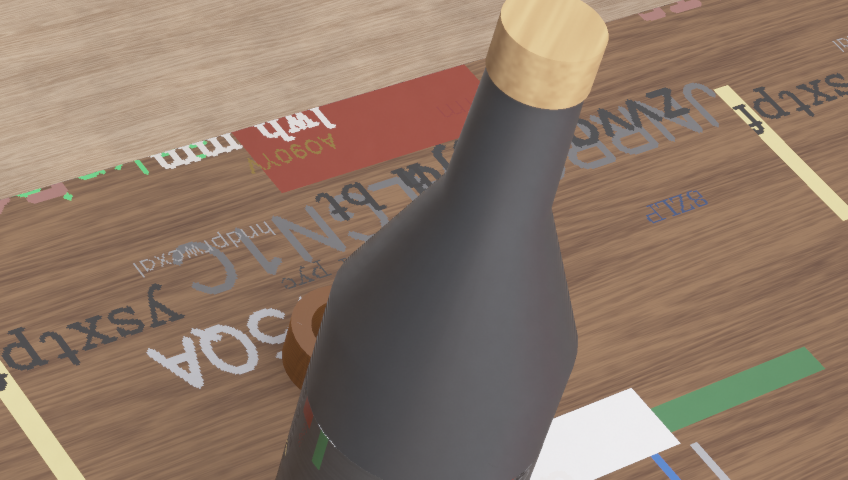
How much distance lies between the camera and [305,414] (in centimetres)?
80.1

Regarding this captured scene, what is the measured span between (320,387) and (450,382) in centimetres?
5.0

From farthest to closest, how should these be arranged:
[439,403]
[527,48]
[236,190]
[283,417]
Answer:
[236,190], [283,417], [439,403], [527,48]

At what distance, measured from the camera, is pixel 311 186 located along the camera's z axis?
109.2 cm

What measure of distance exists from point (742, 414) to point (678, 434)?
3.2cm

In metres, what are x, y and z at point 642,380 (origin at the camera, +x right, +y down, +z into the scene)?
(0.087, 0.056, 1.054)

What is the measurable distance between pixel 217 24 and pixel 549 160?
5.560 feet

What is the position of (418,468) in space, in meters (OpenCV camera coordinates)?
(-0.002, 0.067, 0.775)

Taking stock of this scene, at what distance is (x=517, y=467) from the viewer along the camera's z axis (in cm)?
79.0

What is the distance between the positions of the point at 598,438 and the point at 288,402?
0.123 meters

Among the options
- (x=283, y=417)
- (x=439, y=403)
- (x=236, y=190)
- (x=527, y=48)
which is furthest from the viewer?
(x=236, y=190)

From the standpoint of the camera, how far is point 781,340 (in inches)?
42.91

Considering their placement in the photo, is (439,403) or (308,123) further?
(308,123)

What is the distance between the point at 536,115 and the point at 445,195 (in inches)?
1.82

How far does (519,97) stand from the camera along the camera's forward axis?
708mm

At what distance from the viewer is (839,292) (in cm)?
112.0

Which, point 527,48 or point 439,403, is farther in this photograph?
point 439,403

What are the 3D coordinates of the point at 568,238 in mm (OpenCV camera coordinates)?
(61, -1, 1105)

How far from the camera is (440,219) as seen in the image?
745 millimetres

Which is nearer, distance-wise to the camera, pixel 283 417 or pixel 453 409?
pixel 453 409

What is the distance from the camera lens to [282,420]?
3.262ft

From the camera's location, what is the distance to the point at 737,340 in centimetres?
108.4

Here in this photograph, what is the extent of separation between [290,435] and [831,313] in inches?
14.20
